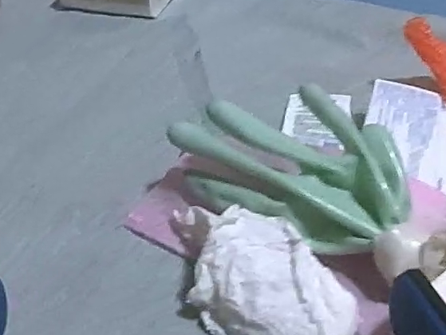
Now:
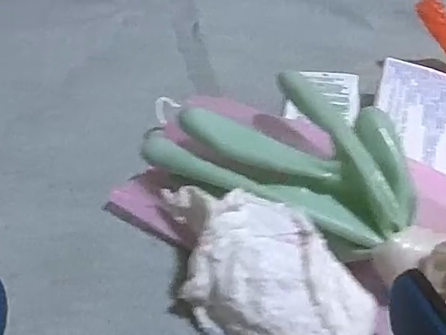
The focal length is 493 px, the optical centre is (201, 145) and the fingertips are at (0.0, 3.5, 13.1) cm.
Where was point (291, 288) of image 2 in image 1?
[281, 289]
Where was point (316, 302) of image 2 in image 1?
[303, 300]
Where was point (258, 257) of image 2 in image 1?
[252, 262]
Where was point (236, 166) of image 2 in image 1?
[239, 180]
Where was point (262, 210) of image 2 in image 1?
[256, 223]
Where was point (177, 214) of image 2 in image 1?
[184, 230]
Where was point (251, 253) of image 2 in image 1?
[246, 260]
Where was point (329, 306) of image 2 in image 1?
[314, 303]
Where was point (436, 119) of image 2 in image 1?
[420, 136]
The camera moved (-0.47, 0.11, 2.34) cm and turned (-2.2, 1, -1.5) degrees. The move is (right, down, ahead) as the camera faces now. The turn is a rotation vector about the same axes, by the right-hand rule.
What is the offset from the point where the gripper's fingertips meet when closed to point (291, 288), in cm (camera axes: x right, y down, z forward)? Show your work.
Match in image 1: (281, 289)
Lens distortion: small
With the camera's turn undone = (281, 289) rotated by (2.2, -1, 1.5) degrees = (268, 270)
Shift in x = 268 - 291 = -23 px
Pixels from centre = 268 - 201 = 67 px
Depth = (focal length * move right - pixels from centre * move ahead) / shift = (493 * (-0.47) - 67 * 2.34) / (-23) = (-231.71 - 156.78) / (-23) = -388.49 / (-23) = 16.9 cm
Right of the camera ≈ 3.2 cm
Down from the camera ≈ 5.1 cm
Offset = (right, down, depth) - fingertips = (3.2, 5.1, 16.9) - (0.0, 3.5, 13.1) = (3.2, 1.6, 3.8) cm
Is that point where the fingertips would close? no
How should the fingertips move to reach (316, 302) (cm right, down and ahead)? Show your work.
Match in image 1: (303, 300)
Lens distortion: large, but it mostly cancels out here
With the camera's turn undone = (303, 300) rotated by (2.2, -1, 1.5) degrees = (289, 281)
Shift in x = 289 - 316 = -27 px
Pixels from centre = 289 - 201 = 88 px
Depth = (focal length * move right - pixels from centre * move ahead) / shift = (493 * (-0.47) - 88 * 2.34) / (-27) = (-231.71 - 205.92) / (-27) = -437.63 / (-27) = 16.2 cm
Right of the camera ≈ 4.0 cm
Down from the camera ≈ 5.5 cm
Offset = (right, down, depth) - fingertips = (4.0, 5.5, 16.2) - (0.0, 3.5, 13.1) = (4.0, 2.0, 3.1) cm
Is that point where the fingertips would close? no
